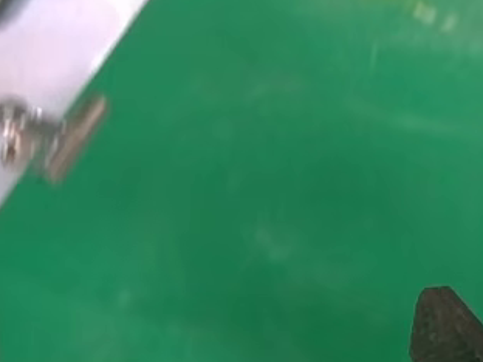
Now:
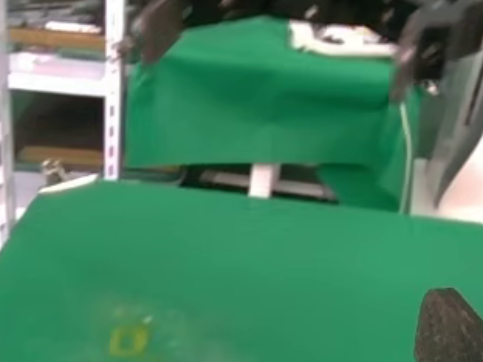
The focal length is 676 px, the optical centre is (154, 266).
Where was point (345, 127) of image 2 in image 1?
out of view
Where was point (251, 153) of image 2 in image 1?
out of view
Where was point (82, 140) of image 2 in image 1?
out of view
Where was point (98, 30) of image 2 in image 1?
out of view
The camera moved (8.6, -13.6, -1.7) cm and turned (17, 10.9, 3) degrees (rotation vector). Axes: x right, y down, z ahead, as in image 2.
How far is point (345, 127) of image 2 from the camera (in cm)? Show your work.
In image 1: out of view, so can't triangulate
Depth by eye ≈ 149.5 cm
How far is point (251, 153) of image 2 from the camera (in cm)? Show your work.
In image 1: out of view, so can't triangulate
Depth by eye ≈ 157.5 cm
